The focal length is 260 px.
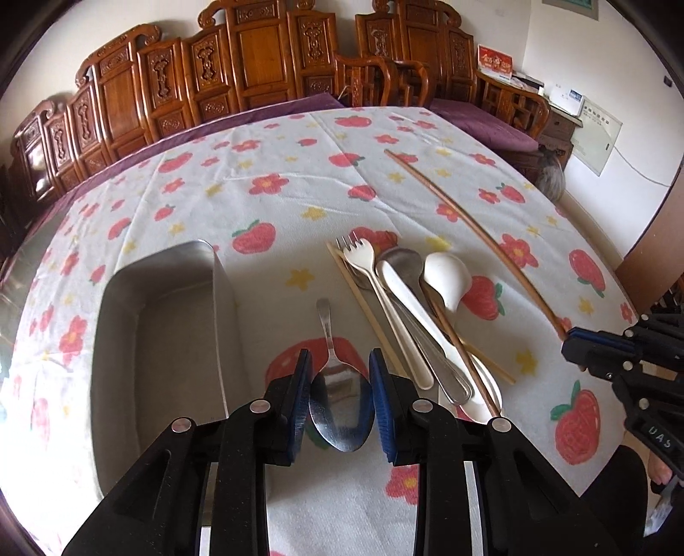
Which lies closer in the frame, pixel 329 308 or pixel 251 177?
pixel 329 308

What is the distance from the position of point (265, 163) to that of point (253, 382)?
1.085ft

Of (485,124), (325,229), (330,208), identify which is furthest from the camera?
(485,124)

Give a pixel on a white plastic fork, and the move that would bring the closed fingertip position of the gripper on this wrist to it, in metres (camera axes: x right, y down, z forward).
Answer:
(364,265), offset (0.019, -0.055, 0.082)

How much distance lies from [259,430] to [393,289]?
158 millimetres

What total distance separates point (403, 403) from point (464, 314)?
0.518 feet

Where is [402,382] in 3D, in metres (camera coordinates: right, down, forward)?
(0.024, 0.036, 0.097)

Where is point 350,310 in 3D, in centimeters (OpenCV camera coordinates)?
(0.7, 1.6, 21.8)

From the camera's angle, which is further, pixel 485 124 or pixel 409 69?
pixel 485 124

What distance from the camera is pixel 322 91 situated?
954 mm

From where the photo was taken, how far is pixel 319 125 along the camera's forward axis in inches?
18.02

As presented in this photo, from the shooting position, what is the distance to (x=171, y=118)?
0.811 m

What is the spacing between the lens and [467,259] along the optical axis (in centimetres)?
25.1

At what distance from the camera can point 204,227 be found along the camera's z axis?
0.926 ft

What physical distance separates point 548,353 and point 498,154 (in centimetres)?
91.4

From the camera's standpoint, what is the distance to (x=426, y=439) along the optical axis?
6.7cm

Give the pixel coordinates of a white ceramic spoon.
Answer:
(447, 278)

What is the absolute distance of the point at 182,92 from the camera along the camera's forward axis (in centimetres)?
74.7

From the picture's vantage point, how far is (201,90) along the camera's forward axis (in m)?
0.780

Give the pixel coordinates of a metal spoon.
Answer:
[339,406]
